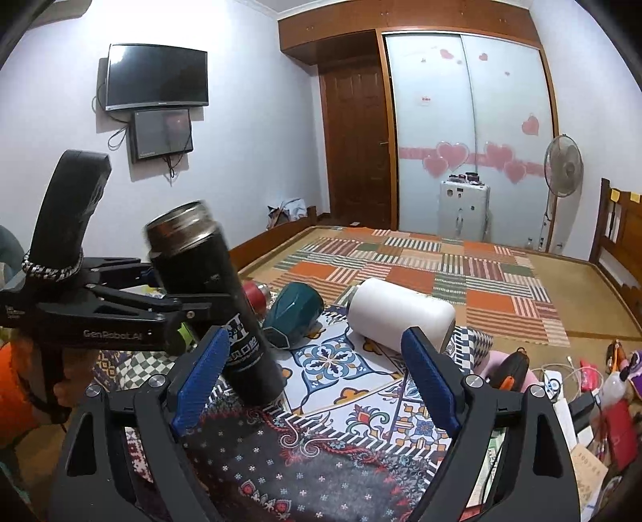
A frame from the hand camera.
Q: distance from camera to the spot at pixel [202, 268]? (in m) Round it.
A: About 0.16 metres
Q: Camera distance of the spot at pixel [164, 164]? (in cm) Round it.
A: About 118 centimetres
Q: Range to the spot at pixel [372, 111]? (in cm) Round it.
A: About 229 centimetres
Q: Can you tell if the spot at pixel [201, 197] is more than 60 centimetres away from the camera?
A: Yep
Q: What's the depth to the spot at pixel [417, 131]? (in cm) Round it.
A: About 172 centimetres
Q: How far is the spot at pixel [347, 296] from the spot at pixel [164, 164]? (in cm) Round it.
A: About 126 centimetres
